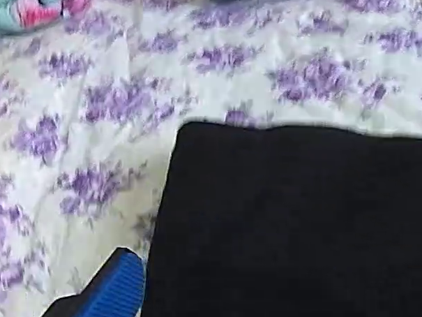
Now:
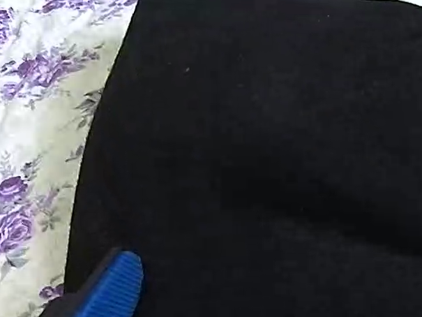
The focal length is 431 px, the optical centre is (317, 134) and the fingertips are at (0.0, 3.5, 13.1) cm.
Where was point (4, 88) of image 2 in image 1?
[63, 203]
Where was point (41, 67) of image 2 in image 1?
[93, 183]
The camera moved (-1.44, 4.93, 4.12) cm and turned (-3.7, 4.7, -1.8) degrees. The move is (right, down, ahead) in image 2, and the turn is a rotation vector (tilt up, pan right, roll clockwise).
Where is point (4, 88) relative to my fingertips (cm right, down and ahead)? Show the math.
Match in image 1: (63, 203)
Lens distortion: too large to triangulate
Estimated depth: about 18.9 cm
Right of the camera: about -17.1 cm
Down from the camera: about -2.5 cm
From the fingertips = (right, down, depth) - fingertips = (-17.1, -2.5, 18.9) - (0.0, 3.5, 13.1) = (-17.1, -6.0, 5.8) cm
Would the fingertips close on that exact spot? no
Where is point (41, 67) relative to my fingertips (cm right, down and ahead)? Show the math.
Match in image 1: (93, 183)
Lens distortion: too large to triangulate
Estimated depth: about 20.3 cm
Right of the camera: about -15.4 cm
Down from the camera: about -3.8 cm
From the fingertips = (right, down, depth) - fingertips = (-15.4, -3.8, 20.3) - (0.0, 3.5, 13.1) = (-15.4, -7.3, 7.2) cm
Would the fingertips close on that exact spot? no
